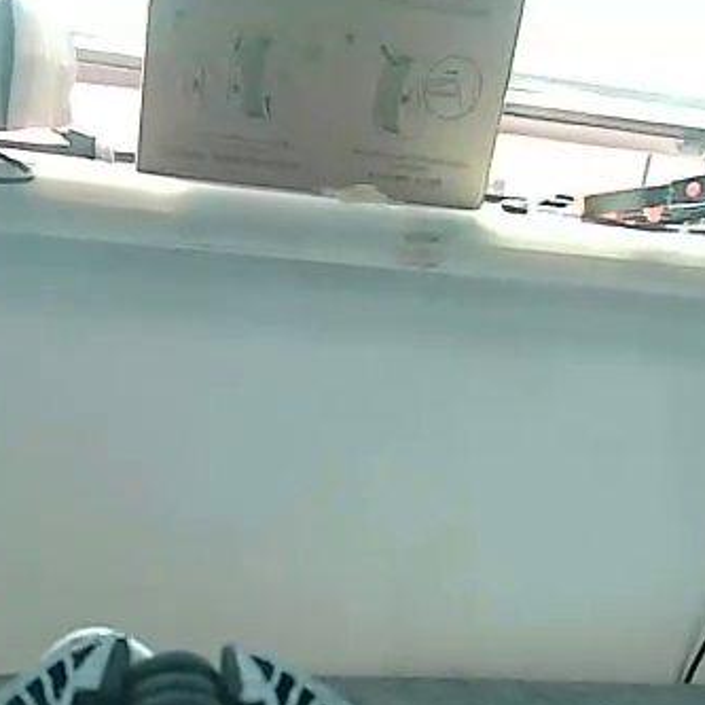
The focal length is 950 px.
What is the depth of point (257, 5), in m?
0.19
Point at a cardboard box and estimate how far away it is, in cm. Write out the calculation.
Position in the image: (335, 81)
Endpoints: (144, 61), (505, 91)
Size in the image = √((505 - 144)² + (91 - 61)²) = 362 px
True size ≈ 7.4 cm
Distance = focal length × true size / size in the image = 950 × 7.4 / 362 = 19.4 cm
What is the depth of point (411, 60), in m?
0.19
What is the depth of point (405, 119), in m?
0.20
